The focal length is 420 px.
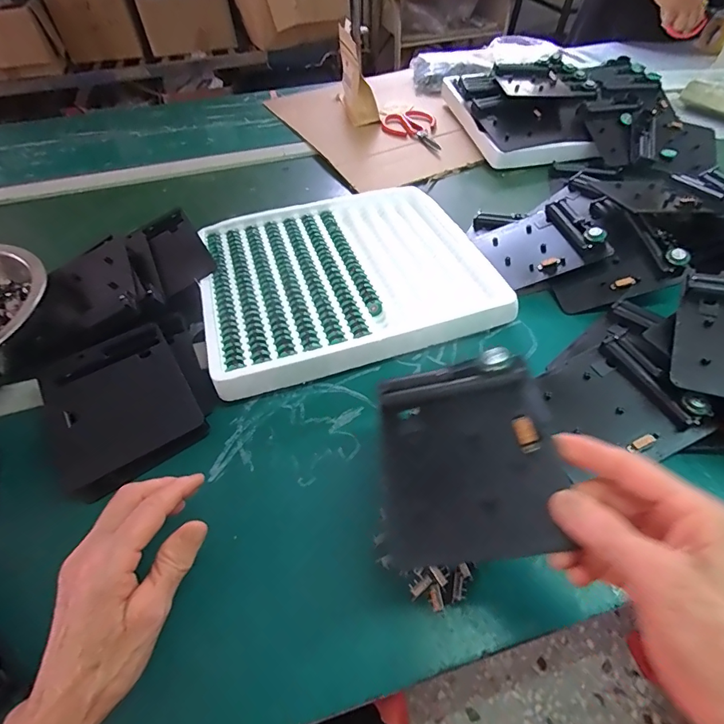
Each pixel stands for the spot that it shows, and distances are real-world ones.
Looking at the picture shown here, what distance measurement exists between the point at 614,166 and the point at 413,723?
3.529 ft

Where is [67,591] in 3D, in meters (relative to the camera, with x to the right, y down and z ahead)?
(-0.168, 0.130, 0.246)

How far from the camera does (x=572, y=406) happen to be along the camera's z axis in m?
0.379

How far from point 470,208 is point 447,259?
6.54 inches

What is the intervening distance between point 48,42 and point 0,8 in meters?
0.177

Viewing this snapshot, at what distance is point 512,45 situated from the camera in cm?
98.1

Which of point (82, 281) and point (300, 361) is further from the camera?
point (82, 281)

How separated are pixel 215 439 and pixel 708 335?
0.446 m

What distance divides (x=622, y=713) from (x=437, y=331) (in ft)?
3.110

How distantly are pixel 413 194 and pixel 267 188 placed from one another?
0.246 m

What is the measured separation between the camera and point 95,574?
24.3 cm

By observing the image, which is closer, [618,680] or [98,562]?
[98,562]

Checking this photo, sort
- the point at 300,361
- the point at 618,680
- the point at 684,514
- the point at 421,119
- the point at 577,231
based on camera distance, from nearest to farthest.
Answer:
the point at 684,514, the point at 300,361, the point at 577,231, the point at 421,119, the point at 618,680

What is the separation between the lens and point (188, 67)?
1.722m

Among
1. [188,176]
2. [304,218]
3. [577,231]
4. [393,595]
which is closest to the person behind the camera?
[393,595]

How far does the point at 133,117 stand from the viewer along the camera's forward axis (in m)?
0.910

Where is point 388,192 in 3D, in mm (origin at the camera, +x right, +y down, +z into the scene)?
(39, -249, 605)

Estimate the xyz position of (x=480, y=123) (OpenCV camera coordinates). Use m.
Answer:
(0.201, -0.406, 0.696)

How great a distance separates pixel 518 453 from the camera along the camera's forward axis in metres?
0.261

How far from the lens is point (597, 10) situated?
1.182m

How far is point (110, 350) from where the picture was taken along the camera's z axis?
0.412 m

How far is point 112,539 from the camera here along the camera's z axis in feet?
0.848

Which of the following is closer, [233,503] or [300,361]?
[233,503]
